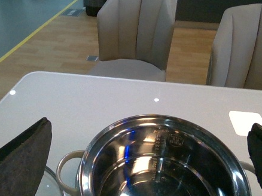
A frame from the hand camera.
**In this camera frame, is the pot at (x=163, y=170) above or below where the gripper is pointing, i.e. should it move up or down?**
down

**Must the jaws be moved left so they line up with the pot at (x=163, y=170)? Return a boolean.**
false

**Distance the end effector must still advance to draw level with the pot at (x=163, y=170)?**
about 21.4 cm

